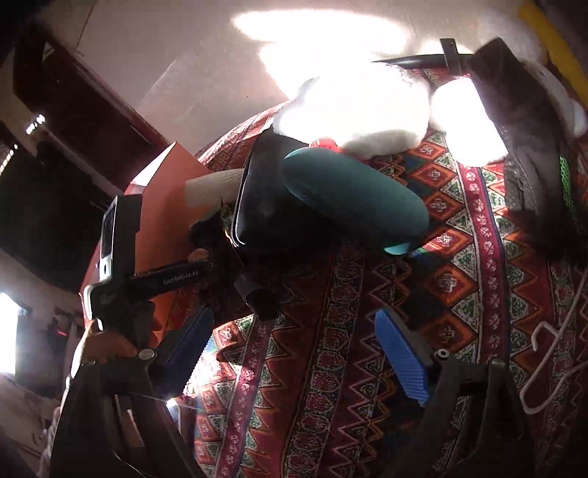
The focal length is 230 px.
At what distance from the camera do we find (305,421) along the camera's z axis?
137 millimetres

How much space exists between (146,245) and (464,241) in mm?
375

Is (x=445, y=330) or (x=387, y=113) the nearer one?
(x=445, y=330)

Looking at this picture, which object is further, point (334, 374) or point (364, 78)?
point (364, 78)

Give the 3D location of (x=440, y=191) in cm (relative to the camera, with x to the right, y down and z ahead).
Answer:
(13.8, -4.9, 17.1)

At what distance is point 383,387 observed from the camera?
124mm

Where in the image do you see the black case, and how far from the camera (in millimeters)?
[265, 205], 223 millimeters

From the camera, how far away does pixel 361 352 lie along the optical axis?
0.482 ft

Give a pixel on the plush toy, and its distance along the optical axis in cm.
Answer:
[360,110], 20.4 cm

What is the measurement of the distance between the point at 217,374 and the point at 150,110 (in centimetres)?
92.9

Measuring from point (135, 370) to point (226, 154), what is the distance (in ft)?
1.64

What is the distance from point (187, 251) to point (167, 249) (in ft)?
0.12

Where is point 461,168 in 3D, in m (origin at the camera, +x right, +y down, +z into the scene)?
(0.168, -0.074, 0.166)

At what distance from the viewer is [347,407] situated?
0.420 feet

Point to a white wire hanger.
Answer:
(551, 349)

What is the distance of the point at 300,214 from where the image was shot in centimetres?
21.3

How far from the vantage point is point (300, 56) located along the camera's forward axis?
41.7cm

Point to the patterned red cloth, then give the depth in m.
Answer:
[349,331], 0.161 m

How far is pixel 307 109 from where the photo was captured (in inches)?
9.31

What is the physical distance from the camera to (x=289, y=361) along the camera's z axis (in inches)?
6.84

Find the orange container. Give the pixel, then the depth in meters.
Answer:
(165, 191), 0.306 meters

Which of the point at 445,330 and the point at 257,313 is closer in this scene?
the point at 445,330
